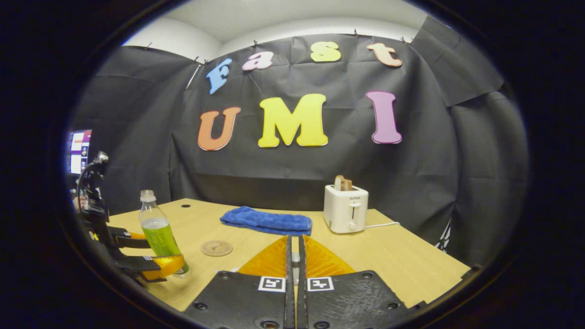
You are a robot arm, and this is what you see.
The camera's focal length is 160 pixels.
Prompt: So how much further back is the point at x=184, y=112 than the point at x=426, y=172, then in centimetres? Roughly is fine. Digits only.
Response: 40

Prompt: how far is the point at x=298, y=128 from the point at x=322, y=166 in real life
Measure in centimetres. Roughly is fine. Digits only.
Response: 24

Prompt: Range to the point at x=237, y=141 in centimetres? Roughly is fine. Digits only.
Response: 79

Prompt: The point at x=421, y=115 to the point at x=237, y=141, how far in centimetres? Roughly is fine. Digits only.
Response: 97

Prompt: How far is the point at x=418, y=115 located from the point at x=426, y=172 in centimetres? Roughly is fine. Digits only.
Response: 31

